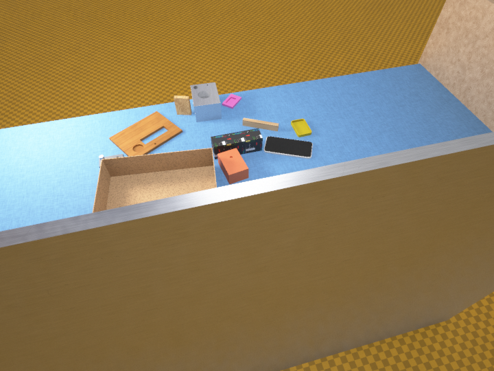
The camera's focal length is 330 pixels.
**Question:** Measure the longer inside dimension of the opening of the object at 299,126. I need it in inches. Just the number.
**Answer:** 2.8

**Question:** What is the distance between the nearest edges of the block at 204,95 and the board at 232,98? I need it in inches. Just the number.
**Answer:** 0.5

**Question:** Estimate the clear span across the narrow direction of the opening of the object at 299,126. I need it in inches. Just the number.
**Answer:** 1.8

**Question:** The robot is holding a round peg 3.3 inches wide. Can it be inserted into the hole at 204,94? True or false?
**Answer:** False.

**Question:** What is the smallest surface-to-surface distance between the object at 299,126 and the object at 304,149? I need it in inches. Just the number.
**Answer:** 0.9

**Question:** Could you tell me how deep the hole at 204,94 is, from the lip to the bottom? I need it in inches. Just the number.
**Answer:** 0.9

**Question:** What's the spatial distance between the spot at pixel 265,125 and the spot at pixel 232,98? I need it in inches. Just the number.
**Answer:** 8.1

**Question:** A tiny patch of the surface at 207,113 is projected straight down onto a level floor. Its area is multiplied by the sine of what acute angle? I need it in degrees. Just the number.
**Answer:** 0

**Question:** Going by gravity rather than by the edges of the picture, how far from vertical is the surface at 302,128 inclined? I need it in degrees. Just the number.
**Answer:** 89

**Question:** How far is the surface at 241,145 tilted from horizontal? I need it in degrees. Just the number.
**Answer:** 90

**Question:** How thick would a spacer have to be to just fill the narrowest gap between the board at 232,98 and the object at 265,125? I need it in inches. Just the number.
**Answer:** 3.5

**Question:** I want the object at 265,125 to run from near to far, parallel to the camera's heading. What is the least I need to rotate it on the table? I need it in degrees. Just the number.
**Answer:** 76

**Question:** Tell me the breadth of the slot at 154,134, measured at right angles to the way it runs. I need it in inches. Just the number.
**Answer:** 1.2

